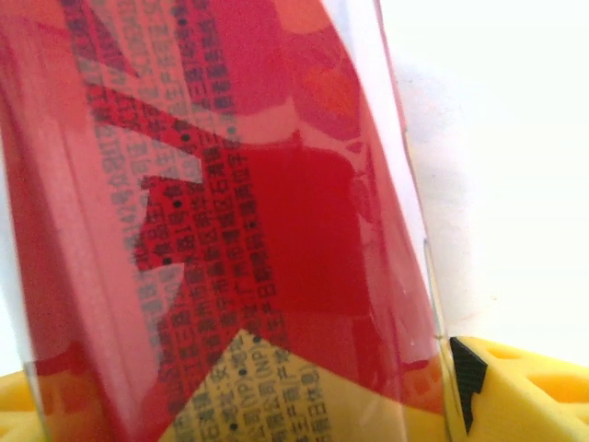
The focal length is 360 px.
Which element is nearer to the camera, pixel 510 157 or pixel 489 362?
pixel 489 362

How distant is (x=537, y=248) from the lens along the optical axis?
11.3cm

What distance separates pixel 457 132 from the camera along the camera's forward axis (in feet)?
0.37

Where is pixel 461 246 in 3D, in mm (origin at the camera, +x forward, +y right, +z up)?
(111, 51, -8)

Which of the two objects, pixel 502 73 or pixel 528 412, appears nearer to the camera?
pixel 528 412

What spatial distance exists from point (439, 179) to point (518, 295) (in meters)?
0.04

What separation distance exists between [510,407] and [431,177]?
0.07 metres

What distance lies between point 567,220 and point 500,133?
0.115 feet

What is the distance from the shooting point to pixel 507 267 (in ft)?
0.37

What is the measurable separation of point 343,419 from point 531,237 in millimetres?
89

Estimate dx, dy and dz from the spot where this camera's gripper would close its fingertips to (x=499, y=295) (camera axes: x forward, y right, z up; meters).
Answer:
(0.018, 0.062, 0.012)

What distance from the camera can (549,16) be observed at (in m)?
0.12

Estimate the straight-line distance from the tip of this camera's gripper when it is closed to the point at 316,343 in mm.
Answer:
37

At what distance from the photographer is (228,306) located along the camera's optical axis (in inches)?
2.29

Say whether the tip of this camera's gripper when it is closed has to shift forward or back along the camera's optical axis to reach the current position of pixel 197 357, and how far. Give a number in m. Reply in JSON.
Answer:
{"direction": "back", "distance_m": 0.036}

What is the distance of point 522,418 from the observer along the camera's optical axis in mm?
64

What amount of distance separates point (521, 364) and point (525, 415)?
0.48 inches

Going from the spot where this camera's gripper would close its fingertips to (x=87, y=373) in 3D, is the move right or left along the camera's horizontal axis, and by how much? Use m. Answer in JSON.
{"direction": "left", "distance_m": 0.035}

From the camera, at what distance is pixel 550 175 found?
0.11m

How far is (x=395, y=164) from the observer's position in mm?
111

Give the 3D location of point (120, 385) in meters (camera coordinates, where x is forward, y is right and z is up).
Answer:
(0.058, -0.028, -0.027)

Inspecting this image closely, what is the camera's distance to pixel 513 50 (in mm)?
114

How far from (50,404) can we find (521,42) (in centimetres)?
15.3

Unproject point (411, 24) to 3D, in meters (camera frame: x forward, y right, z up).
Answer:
(0.112, 0.037, 0.061)

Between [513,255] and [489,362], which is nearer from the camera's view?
[489,362]
